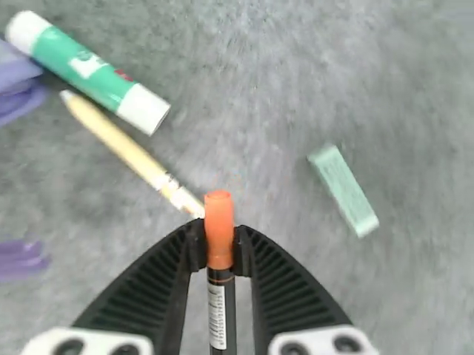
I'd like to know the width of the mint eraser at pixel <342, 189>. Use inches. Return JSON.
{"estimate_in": 0.8}
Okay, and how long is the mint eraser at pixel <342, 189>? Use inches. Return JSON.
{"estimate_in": 2.6}
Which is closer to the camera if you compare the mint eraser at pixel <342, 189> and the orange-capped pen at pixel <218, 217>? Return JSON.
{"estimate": "orange-capped pen"}
